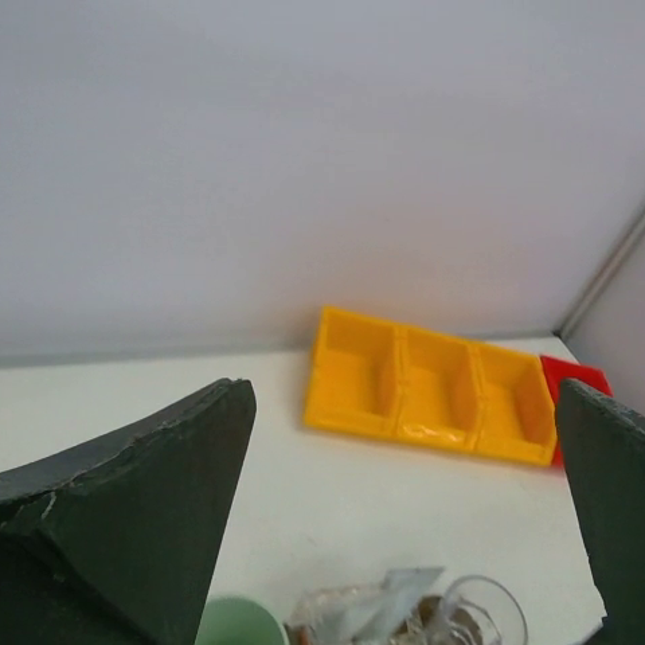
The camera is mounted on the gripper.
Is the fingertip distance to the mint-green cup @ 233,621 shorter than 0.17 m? no
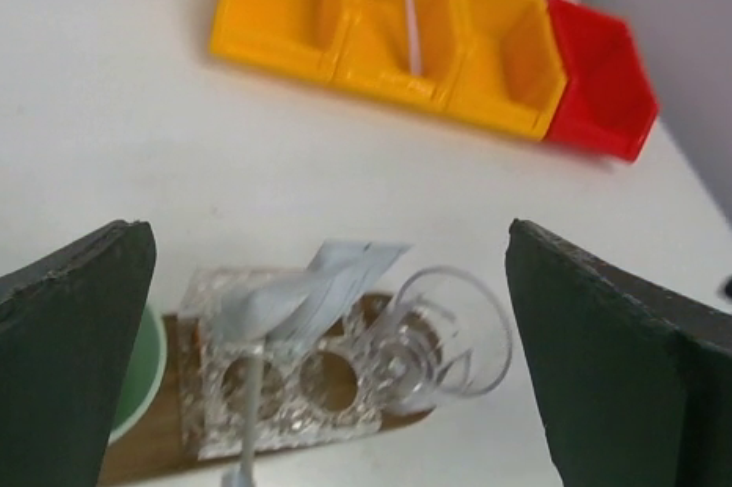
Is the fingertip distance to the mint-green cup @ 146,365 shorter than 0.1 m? no
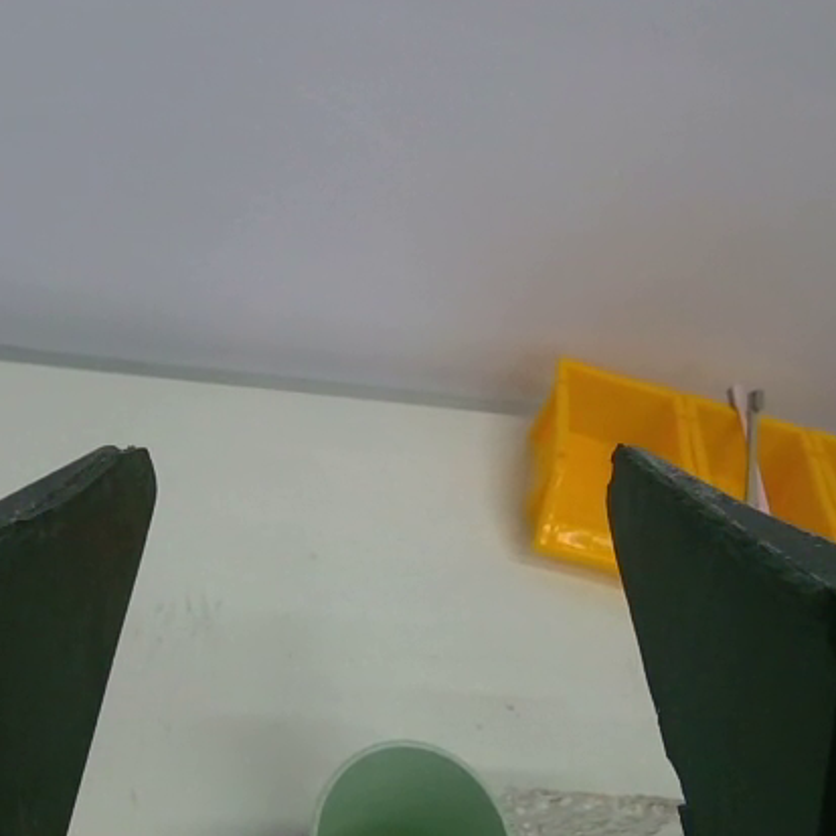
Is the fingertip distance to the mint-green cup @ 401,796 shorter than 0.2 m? no
